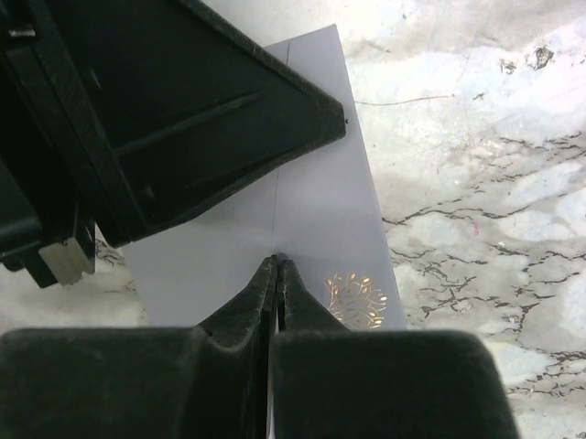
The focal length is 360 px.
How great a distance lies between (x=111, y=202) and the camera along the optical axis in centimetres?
8.5

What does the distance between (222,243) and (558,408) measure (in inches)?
6.71

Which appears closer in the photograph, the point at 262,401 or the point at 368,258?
the point at 262,401

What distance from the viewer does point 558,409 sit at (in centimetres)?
16.3

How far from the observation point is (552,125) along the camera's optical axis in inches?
5.31

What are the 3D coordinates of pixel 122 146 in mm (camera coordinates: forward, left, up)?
(84, 41, 18)

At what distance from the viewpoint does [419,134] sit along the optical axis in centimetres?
13.9

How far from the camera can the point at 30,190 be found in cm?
6.8

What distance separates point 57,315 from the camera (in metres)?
0.167

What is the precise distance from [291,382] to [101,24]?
0.090 meters

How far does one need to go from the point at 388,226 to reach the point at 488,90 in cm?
6.3

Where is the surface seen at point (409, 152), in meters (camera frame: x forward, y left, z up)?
(0.140, -0.045, 0.027)

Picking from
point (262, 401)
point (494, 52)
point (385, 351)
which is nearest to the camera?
point (385, 351)

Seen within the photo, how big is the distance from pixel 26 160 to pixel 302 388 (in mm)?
71

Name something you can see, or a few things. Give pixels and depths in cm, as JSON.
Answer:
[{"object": "gold emblem", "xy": [355, 300], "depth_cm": 15.6}, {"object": "envelope", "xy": [320, 201], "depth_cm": 14.5}]

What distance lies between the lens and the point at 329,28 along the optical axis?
13.1cm

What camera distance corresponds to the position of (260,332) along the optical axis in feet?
0.258

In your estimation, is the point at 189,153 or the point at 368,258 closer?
the point at 189,153
